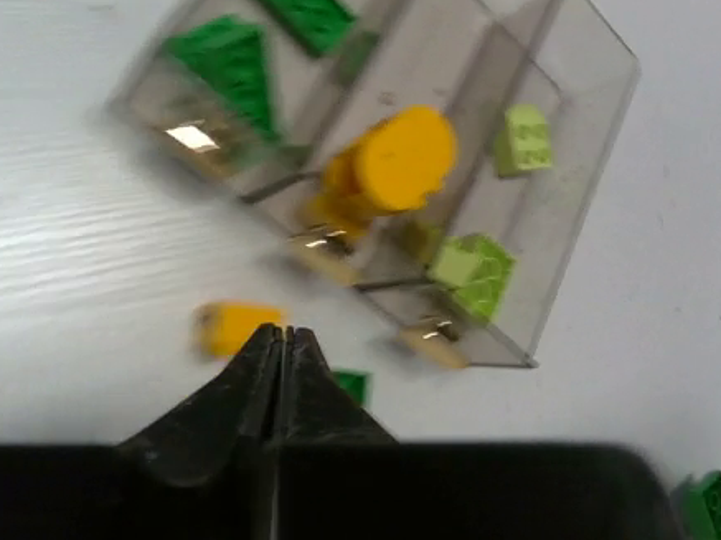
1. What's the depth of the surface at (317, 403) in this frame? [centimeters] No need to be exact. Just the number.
10
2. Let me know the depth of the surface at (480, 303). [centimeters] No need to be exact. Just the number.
38
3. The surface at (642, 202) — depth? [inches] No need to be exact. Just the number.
20
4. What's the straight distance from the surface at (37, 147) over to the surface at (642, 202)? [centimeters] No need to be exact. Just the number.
43
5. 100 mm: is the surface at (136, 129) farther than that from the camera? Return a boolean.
true
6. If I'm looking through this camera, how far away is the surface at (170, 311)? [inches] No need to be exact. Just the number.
12
